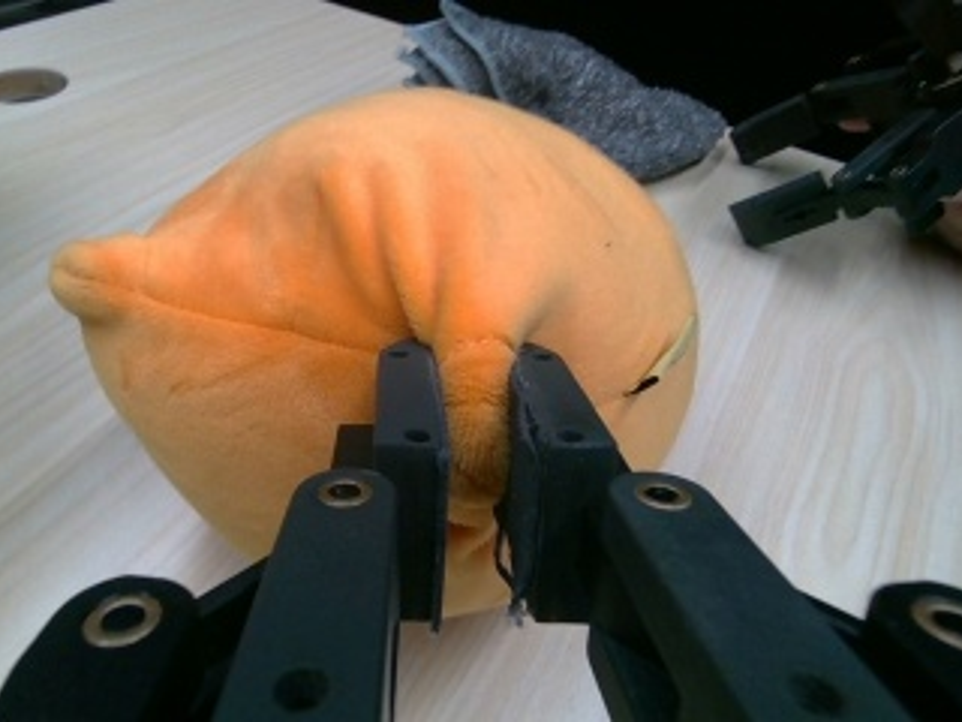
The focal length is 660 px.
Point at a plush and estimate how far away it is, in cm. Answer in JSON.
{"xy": [425, 218], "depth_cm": 11.3}
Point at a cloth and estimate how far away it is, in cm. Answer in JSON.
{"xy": [527, 67], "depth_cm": 34.3}
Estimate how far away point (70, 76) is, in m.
0.39
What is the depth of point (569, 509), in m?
0.08
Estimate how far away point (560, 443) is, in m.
0.08
